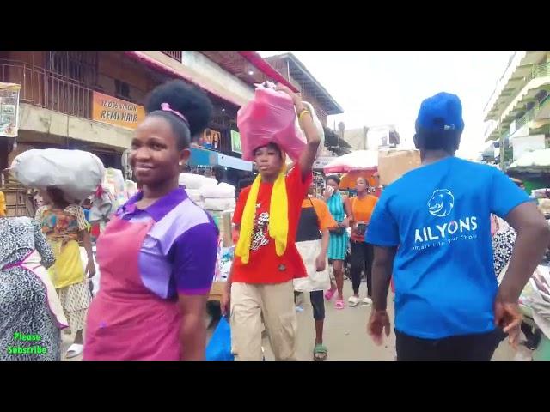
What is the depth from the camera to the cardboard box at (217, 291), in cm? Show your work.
Edges: (220, 280), (213, 300)
Actual span parallel to the image plane ≈ 24.4 cm
Span in the image = √((220 − 213)² + (300 − 280)²) = 21 px
Focal length ≈ 420 px
Distance = focal length × actual span / span in the image = 420 × 24.4 / 21 = 488.0 cm
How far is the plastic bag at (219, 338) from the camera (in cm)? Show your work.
Edges: (222, 315), (222, 360)
Actual span parallel to the image plane ≈ 30.7 cm
Span in the image = 360 − 315 = 45 px
Distance = focal length × actual span / span in the image = 420 × 30.7 / 45 = 286.5 cm
